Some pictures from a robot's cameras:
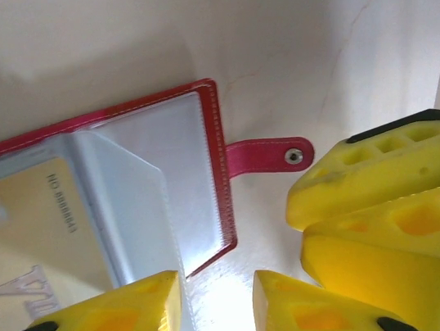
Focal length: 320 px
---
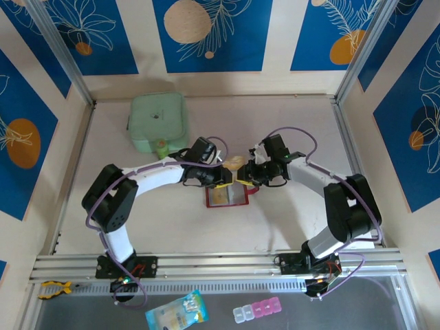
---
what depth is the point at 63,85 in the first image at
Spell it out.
Twelve centimetres
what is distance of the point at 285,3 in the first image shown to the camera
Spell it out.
Nineteen centimetres
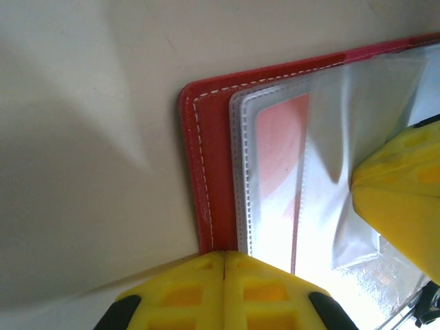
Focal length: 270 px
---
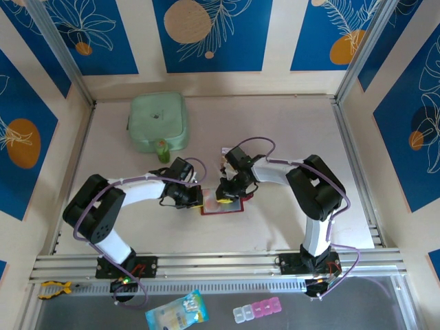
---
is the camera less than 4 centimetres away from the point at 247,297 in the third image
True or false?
False
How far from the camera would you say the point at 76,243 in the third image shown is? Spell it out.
Six centimetres
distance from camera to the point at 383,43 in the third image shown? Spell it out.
Ten centimetres
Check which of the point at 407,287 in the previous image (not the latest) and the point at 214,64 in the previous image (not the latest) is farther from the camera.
The point at 407,287 in the previous image (not the latest)
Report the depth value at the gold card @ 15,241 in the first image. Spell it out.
Ten centimetres
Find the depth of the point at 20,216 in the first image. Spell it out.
Ten centimetres
